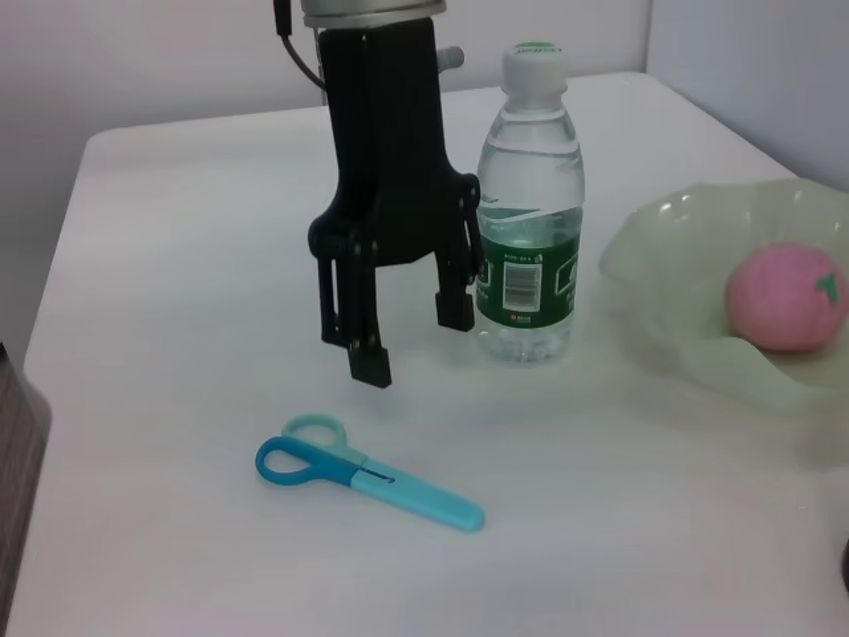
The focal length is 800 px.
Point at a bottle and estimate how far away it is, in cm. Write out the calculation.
Pixel: (529, 214)
Opposite edges: (529, 360), (531, 43)
Apparent span = √((531 - 529)² + (360 - 43)²) = 317 px
Actual span ≈ 17.8 cm
Depth = focal length · actual span / apparent span = 800 · 17.8 / 317 = 44.9 cm
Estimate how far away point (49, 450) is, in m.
0.433
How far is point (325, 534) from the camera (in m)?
0.382
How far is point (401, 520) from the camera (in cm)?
38.8
